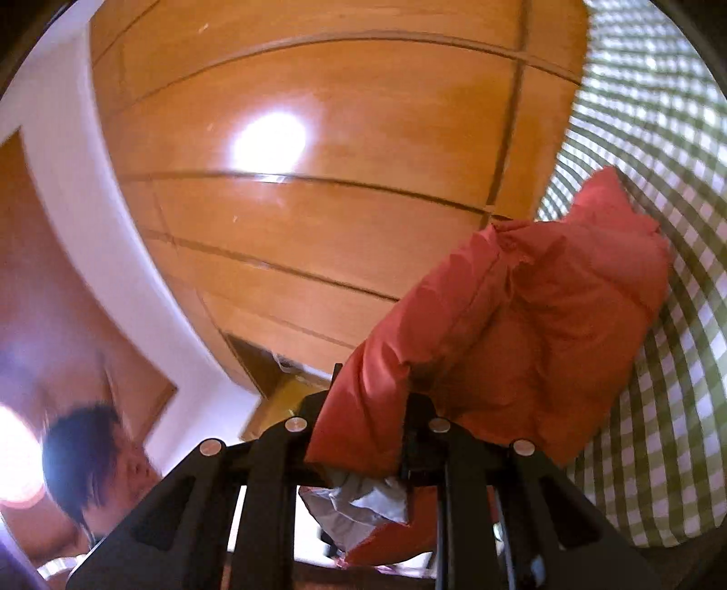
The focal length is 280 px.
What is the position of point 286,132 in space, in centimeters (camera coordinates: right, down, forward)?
(-18.3, -43.7, 59.0)

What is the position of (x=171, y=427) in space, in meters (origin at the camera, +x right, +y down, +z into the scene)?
(-2.193, 1.434, 2.504)

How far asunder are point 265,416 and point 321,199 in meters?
2.67

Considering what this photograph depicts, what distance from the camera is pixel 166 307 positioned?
1910 millimetres

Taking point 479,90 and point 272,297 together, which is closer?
point 479,90

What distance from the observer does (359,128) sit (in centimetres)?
53.1

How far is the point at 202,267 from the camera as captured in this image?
4.144 feet

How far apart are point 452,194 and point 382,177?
0.17 metres

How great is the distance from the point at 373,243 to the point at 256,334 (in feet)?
3.54

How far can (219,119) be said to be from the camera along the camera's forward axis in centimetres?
60.1

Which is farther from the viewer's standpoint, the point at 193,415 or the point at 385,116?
the point at 193,415

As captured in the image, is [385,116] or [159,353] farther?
[159,353]

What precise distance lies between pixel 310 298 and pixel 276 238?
0.29 m

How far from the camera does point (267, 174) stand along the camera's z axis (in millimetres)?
711

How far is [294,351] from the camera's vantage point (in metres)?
1.54

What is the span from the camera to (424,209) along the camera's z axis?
2.093ft

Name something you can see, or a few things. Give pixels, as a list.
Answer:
- checked cloth (688, 317)

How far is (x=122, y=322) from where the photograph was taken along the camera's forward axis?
1601mm
